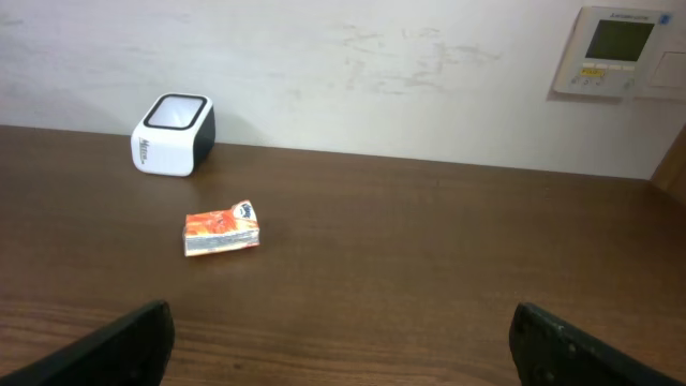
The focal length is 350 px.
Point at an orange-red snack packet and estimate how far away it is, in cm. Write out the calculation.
Location: (220, 231)
Opposite edges: (184, 235), (256, 222)
Size in pixels = √((256 - 184)² + (235 - 222)²) = 73 px
Actual size ≈ 7.2 cm
Distance = focal length × actual size / size in pixels = 350 × 7.2 / 73 = 34.5 cm
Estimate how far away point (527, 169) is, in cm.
63.2
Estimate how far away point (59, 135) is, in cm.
60.4
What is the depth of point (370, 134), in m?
0.620
